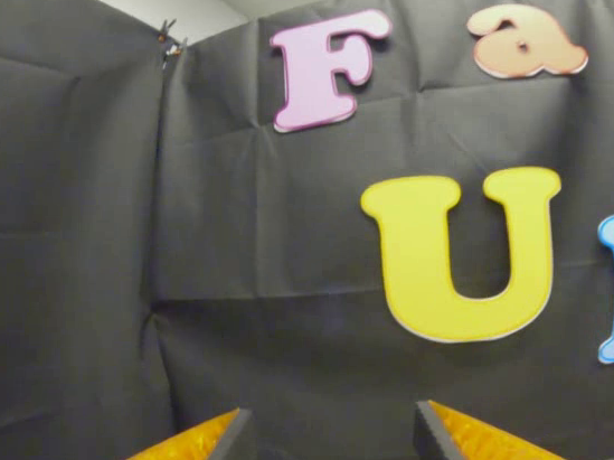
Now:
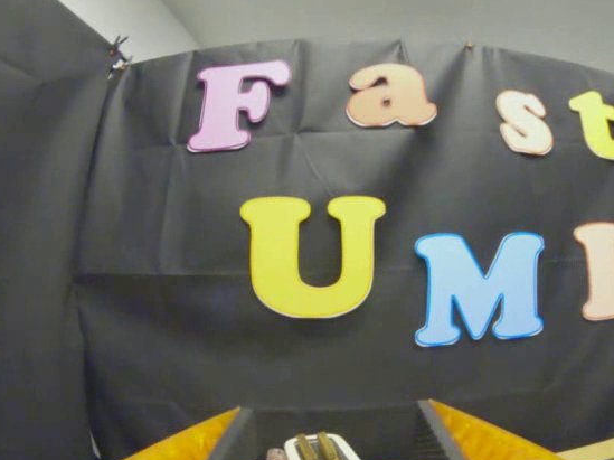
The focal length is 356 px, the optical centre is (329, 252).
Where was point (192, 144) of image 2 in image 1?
[281, 122]
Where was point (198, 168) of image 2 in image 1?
[292, 151]
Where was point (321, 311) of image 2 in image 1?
[485, 331]
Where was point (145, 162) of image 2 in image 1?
[223, 153]
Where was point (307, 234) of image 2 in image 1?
[458, 226]
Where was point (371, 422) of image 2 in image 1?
out of view
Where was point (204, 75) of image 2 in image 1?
[278, 40]
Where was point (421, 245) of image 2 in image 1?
[605, 230]
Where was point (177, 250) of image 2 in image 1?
[278, 262]
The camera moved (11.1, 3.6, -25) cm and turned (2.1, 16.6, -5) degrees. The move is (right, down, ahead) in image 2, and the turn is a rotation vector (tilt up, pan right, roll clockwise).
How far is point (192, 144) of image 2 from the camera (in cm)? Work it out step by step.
Same point in image 1: (281, 122)
Lens distortion: too large to triangulate
Depth ≈ 95.7 cm
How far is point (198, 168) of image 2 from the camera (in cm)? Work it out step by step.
Same point in image 1: (292, 151)
Lens distortion: too large to triangulate
Depth ≈ 94.0 cm
